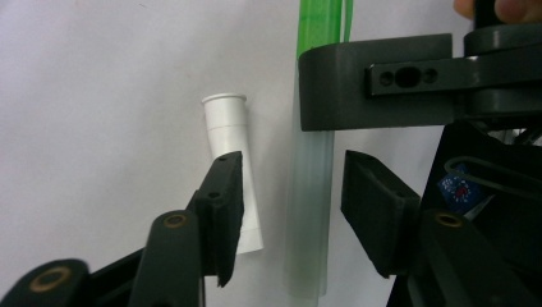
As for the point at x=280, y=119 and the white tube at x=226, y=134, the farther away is the point at x=280, y=119.
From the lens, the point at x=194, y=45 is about 179 mm away.
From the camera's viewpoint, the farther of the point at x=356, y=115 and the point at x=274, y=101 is the point at x=274, y=101.
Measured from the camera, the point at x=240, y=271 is 167 mm away.
